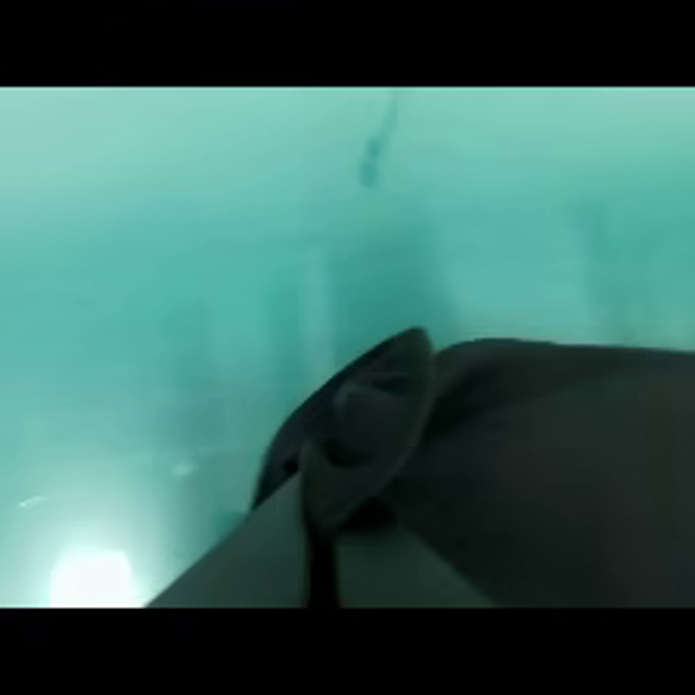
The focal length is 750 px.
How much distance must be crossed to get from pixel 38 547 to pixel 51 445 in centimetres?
3.0

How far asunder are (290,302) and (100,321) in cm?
6.1

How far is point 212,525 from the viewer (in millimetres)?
227

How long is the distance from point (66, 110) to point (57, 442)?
0.115 m

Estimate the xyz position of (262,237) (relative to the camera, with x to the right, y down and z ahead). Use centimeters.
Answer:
(-2.1, -4.1, 25.2)

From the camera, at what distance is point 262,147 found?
26.0cm

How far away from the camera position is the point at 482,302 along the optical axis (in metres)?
0.254

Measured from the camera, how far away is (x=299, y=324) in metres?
0.245

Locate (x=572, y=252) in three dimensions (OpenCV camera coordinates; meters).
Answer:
(0.087, -0.038, 0.262)

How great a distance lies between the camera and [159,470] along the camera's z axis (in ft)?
0.753

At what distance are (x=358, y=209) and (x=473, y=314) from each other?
5.4 centimetres

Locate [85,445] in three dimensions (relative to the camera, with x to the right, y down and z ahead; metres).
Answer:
(-0.073, 0.026, 0.229)

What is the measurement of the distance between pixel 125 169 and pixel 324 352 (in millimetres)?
92

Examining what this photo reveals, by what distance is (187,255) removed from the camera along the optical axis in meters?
0.247

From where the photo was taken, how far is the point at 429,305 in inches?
9.90

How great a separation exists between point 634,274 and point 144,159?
0.175 meters

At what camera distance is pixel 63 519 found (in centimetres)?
22.3

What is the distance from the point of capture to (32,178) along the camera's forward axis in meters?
0.249
